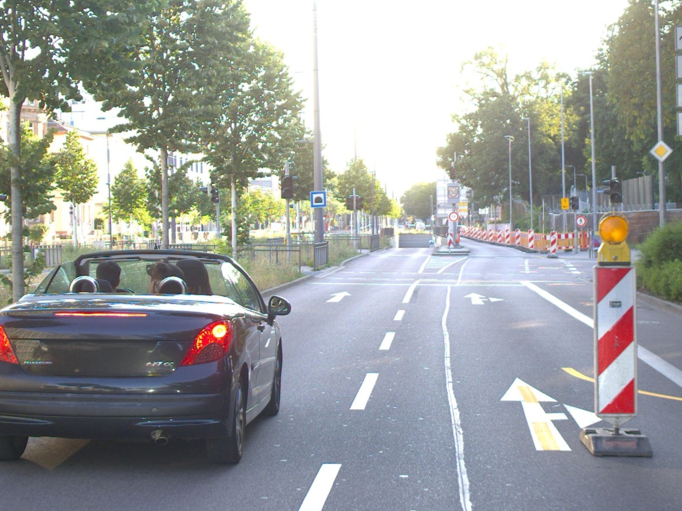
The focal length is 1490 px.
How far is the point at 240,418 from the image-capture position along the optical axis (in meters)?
9.33

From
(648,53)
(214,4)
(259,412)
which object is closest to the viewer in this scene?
(259,412)

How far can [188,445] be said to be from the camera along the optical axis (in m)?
8.77

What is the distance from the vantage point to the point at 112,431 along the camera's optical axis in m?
8.72

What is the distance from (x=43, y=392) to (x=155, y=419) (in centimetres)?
71

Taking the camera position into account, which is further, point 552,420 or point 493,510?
point 552,420

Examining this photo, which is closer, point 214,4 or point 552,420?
point 552,420

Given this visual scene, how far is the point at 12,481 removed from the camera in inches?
352

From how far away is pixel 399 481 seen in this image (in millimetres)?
9121

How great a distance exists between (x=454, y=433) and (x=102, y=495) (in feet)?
11.6

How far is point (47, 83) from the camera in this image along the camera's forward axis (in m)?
18.0

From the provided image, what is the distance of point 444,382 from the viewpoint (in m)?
14.7

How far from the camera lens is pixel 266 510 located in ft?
26.5

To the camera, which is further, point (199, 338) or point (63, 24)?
point (63, 24)

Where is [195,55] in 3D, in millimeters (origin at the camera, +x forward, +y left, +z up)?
(28028, 2736, 3756)

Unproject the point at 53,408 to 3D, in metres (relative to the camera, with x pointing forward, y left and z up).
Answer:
(8.79, 1.70, -0.90)

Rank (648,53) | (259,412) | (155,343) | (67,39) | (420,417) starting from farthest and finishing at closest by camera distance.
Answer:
1. (648,53)
2. (67,39)
3. (420,417)
4. (259,412)
5. (155,343)

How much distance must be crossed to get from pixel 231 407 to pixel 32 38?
9964 millimetres

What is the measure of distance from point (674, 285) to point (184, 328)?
22678 mm

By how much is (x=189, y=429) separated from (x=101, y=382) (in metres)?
0.59

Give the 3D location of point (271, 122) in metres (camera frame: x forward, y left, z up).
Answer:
(37.23, 1.75, 3.31)

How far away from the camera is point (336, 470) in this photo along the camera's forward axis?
370 inches

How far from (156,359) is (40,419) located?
29.8 inches
